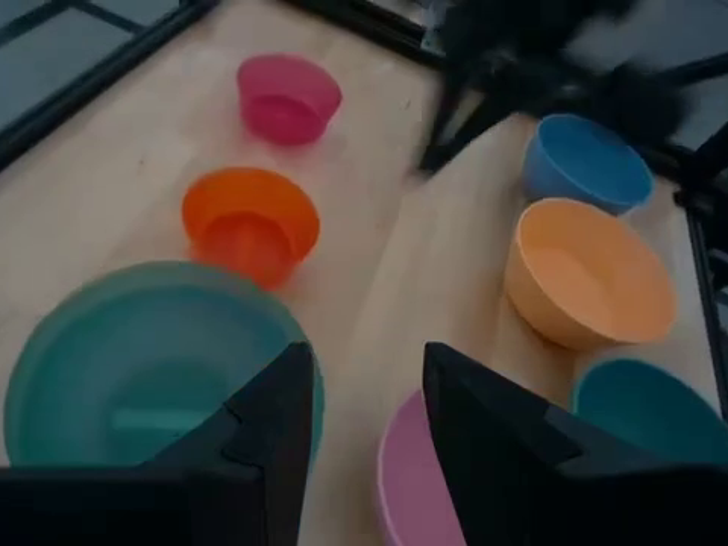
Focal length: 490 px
To move the orange bowl at <589, 282> to the centre of the picture, should it be slid left or right?
A) left
B) right
Answer: A
If this photo were printed on thin paper and viewed from the printed side, on which side would the blue bowl at <586, 167> be: right or left?
A) left
B) right
Answer: B
If this image were split down the middle into two tiles, which tile would lack the orange bowl at <589, 282>, right or left?
A) left
B) right
Answer: A
